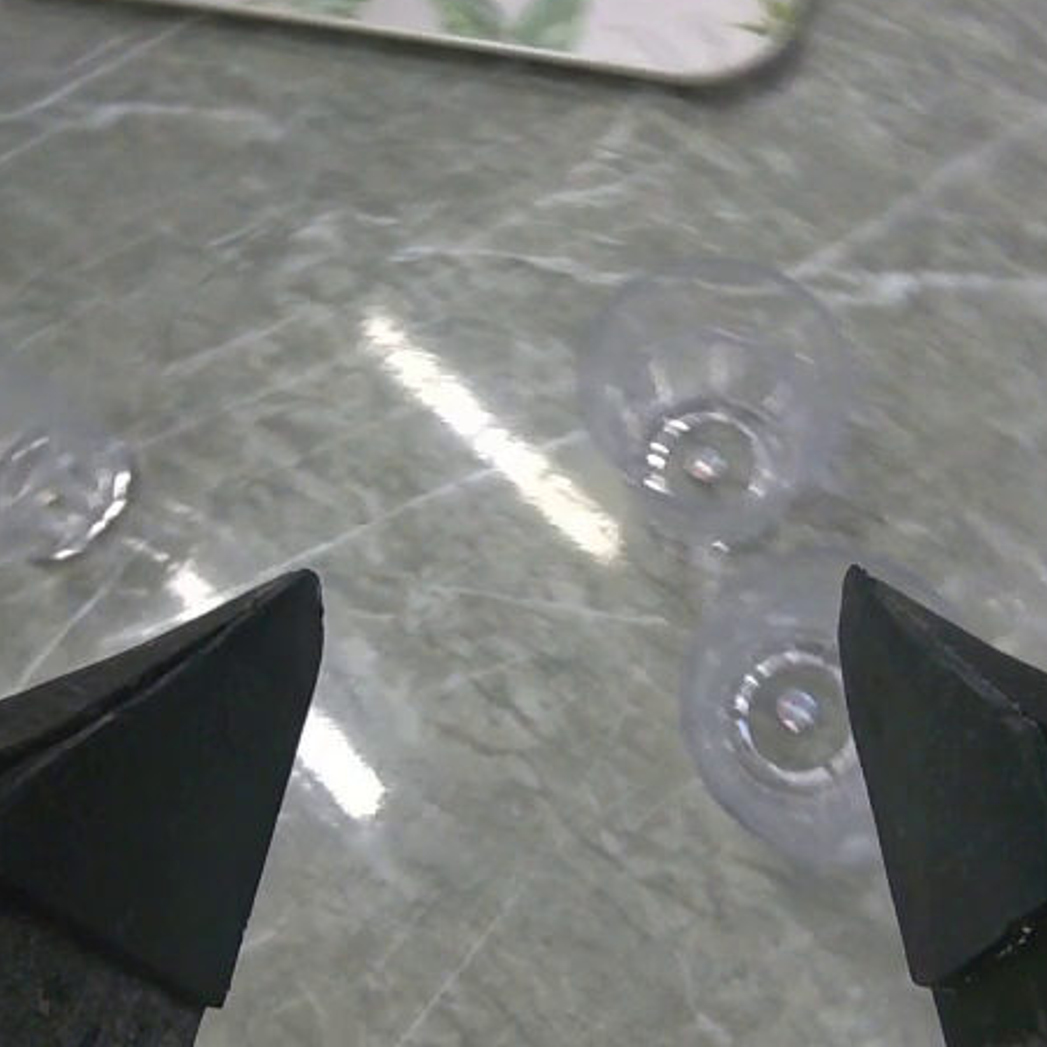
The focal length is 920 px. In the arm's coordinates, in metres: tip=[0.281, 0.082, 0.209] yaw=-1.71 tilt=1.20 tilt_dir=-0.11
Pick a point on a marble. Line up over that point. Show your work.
Marble: at (306, 255)
Spot straight below the gripper: (641, 703)
Gap right in the image ≈ -0.149 m
Gap up in the image ≈ 0.196 m
Image right, in the arm's axes = (cos(yaw), sin(yaw)) = (cos(-1.71), sin(-1.71)) = (-0.139, -0.990)
Image up, in the arm's axes = (-sin(yaw), cos(yaw)) = (0.990, -0.139)
Move = gap right * image right + gap up * image up = -0.149 * (-0.139, -0.990) + 0.196 * (0.990, -0.139) = (0.215, 0.120) m
Goal = tip + move = (0.281, 0.082) + (0.215, 0.120) = (0.496, 0.202) m
Distance to move = sqrt(0.215^2 + 0.120^2) = 0.246 m
Already lined up (within 0.02 m)? 0.246 >= 0.02, so no
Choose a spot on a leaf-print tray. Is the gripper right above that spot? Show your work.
Leaf-print tray: at (665, 3)
Spot straight below the gripper: (641, 703)
Gap right in the image ≈ 0.014 m
Gap up in the image ≈ 0.319 m
Image right, in the arm's axes = (cos(yaw), sin(yaw)) = (cos(-1.71), sin(-1.71)) = (-0.139, -0.990)
Image up, in the arm's axes = (-sin(yaw), cos(yaw)) = (0.990, -0.139)
Move = gap right * image right + gap up * image up = 0.014 * (-0.139, -0.990) + 0.319 * (0.990, -0.139) = (0.314, -0.058) m
Goal = tip + move = (0.281, 0.082) + (0.314, -0.058) = (0.595, 0.024) m
Distance to move = sqrt(0.314^2 + (-0.058)^2) = 0.319 m
Lined up (within 0.02 m)? 0.319 >= 0.02, so no
